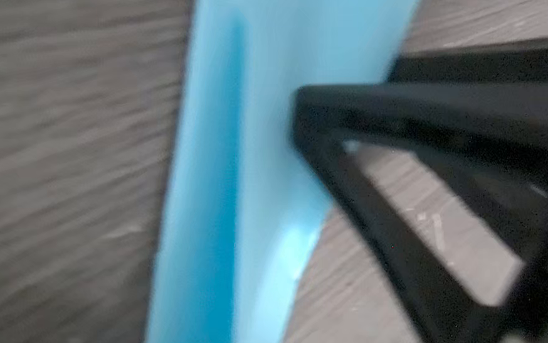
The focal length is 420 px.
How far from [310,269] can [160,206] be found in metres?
0.047

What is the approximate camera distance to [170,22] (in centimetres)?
8.6

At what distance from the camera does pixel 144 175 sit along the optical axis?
0.277 feet

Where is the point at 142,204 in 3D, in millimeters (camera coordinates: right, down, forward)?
(-24, 6, 85)

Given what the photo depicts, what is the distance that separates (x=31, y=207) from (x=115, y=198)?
13 millimetres

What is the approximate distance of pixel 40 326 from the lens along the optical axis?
7.5 centimetres

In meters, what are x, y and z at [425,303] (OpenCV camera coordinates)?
(0.031, 0.025, 0.081)

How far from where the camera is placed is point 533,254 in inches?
2.39

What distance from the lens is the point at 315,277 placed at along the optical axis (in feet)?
0.385

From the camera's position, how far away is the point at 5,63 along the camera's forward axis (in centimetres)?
7.1

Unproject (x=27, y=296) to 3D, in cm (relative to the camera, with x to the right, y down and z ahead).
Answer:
(-4.0, 2.0, 7.3)

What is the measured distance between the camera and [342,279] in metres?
0.125

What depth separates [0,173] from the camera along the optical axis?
0.232ft

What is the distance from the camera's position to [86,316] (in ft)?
0.260
